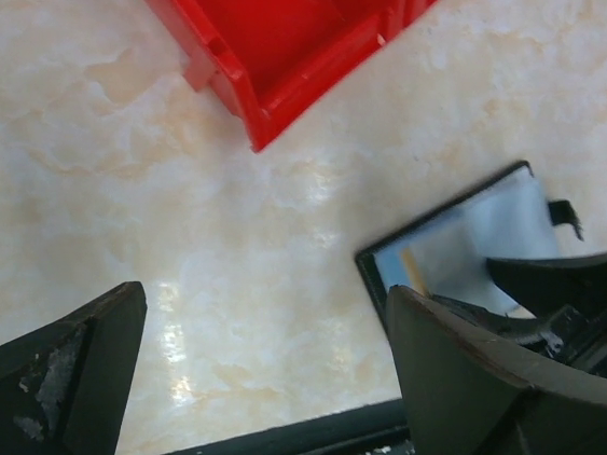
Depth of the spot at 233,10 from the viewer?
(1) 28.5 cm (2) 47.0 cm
1
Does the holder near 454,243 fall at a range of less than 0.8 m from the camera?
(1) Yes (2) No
1
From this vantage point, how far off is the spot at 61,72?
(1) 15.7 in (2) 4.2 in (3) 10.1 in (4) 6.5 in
3
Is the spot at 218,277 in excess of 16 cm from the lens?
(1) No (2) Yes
2
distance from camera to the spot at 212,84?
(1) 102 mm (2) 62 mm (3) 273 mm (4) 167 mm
3
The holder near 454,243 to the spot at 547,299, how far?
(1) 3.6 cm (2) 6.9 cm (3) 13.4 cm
2
